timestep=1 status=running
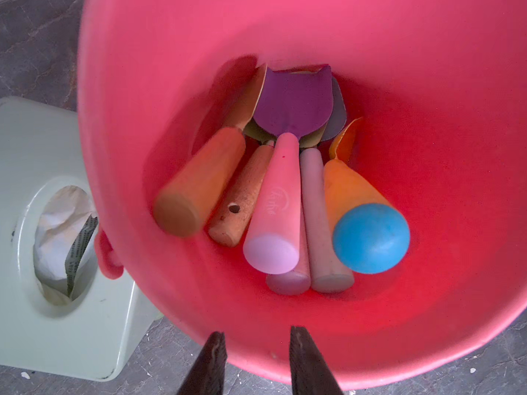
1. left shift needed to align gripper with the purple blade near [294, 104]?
Nope
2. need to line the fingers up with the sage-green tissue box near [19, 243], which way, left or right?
Left for the sage-green tissue box near [19, 243].
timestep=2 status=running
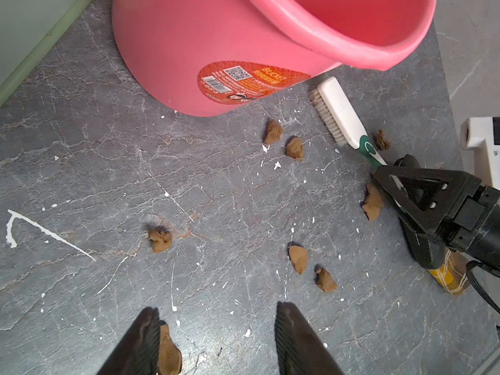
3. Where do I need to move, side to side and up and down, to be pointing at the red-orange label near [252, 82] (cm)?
Shift it 2.2 cm to the right and 5.2 cm up.
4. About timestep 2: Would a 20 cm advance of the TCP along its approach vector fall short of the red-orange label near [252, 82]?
Nope
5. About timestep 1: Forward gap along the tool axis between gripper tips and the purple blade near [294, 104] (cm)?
Estimated 11.9 cm.
